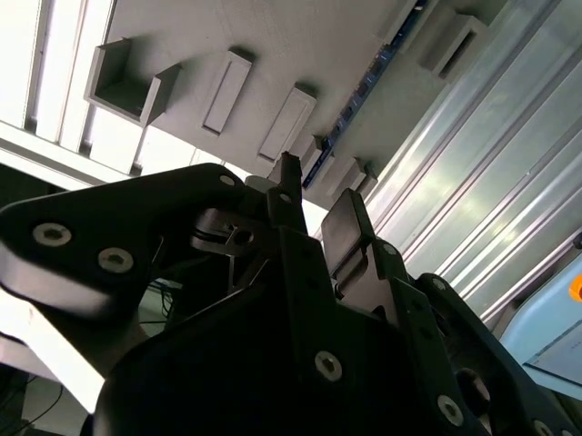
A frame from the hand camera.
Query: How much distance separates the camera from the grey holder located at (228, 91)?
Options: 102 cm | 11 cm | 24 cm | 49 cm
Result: 24 cm
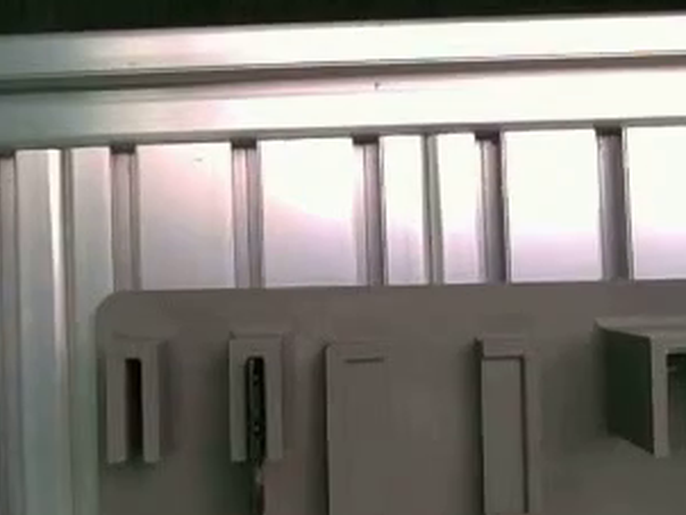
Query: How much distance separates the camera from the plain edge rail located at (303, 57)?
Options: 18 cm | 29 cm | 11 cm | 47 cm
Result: 29 cm
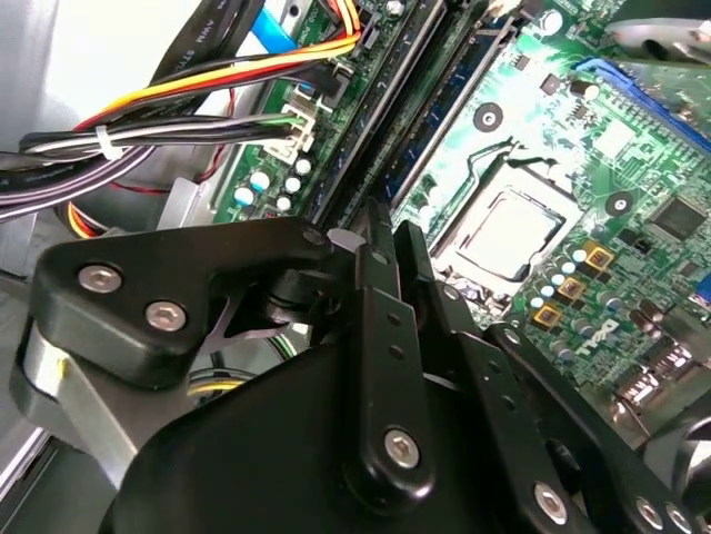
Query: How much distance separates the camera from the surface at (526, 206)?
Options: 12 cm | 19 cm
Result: 19 cm
